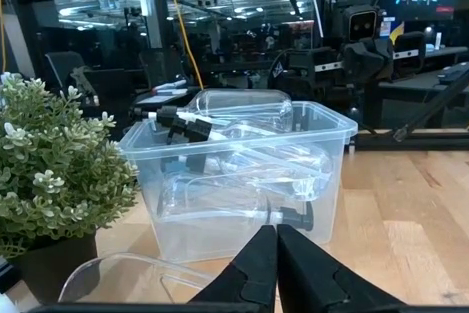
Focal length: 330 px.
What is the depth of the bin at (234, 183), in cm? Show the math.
True size ≈ 22.0 cm
Edge pixels: (143, 194), (341, 166)
Size in pixels = √((341 − 143)² + (194 − 166)²) = 200 px
Distance = focal length × true size ÷ size in pixels = 330 × 22.0 ÷ 200 = 36.3 cm
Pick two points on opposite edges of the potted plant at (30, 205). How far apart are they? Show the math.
True size ≈ 20.9 cm
Edge pixels: (30, 80), (30, 289)
Size in pixels = 289 − 80 = 209 px
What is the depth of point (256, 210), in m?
0.383
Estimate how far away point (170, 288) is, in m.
0.349
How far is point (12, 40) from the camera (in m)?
3.153
